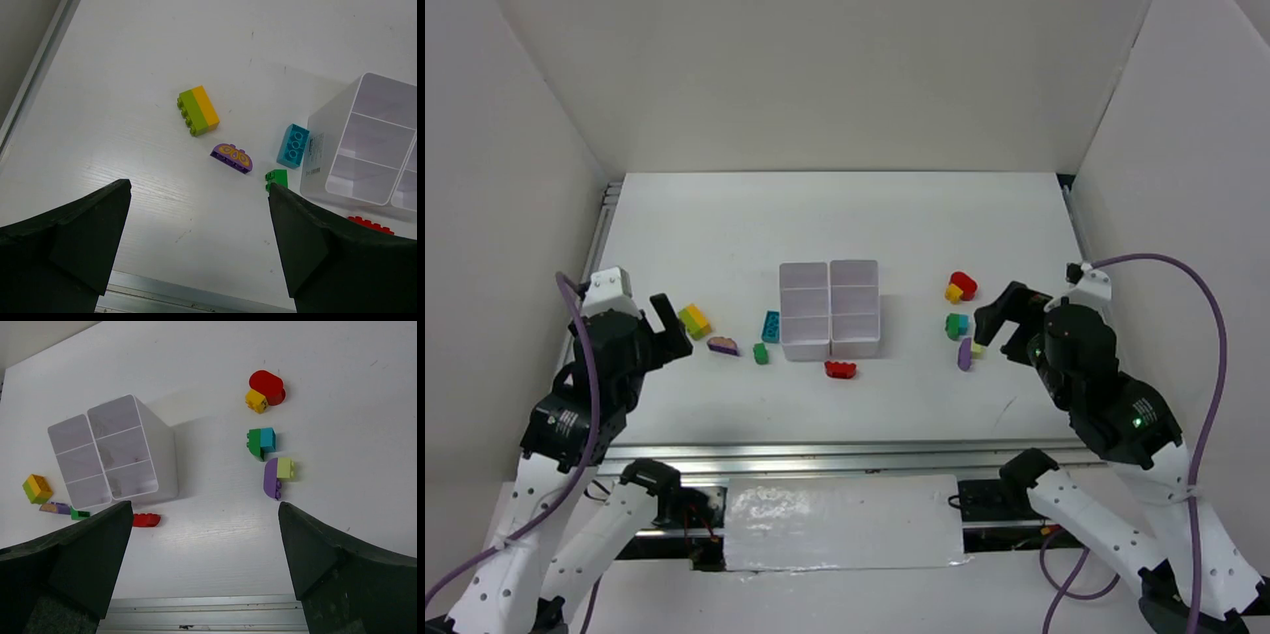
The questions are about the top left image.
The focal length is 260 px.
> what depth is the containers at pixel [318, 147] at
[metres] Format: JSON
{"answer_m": 0.374}
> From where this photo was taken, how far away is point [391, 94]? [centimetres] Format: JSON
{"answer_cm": 34.0}
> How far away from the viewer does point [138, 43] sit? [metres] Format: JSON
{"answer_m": 0.421}
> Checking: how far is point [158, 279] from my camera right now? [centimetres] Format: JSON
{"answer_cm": 34.8}
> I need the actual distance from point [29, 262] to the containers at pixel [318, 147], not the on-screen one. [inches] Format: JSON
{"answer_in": 14.7}
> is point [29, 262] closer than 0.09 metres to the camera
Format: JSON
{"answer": true}
